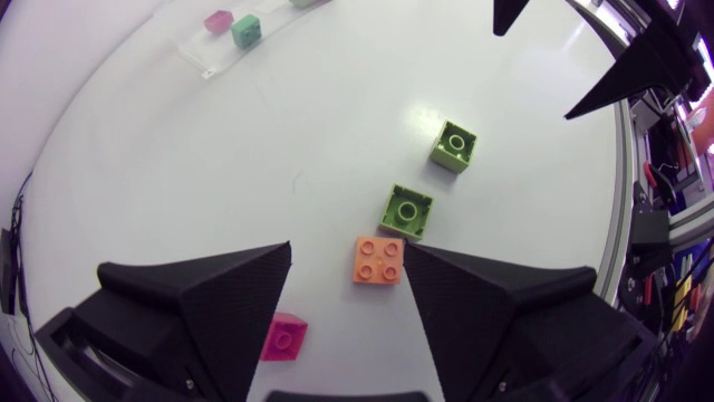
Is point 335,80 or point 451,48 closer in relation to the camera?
point 335,80

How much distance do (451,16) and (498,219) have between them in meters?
0.299

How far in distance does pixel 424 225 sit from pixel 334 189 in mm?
76

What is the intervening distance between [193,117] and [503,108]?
1.106ft

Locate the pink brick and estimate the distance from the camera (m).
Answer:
(285, 337), 0.141 m

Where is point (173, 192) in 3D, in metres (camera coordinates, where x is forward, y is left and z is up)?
(0.201, 0.165, -0.010)

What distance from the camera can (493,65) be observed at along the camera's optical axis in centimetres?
25.7

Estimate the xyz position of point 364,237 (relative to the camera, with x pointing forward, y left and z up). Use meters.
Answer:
(0.165, -0.012, -0.037)

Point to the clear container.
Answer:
(212,56)

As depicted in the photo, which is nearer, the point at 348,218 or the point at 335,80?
the point at 348,218

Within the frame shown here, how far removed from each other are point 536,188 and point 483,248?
0.090 m

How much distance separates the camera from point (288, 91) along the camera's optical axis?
23.8cm

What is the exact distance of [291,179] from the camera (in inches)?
8.03

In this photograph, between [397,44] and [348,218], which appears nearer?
[348,218]

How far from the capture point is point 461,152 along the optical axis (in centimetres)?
19.6

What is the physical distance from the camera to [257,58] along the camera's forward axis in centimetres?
25.9

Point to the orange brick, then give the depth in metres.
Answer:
(378, 261), 0.161 metres

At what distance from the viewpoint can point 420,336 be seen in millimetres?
158

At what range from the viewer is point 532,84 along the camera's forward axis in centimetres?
24.9

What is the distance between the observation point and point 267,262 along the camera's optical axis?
0.082 m
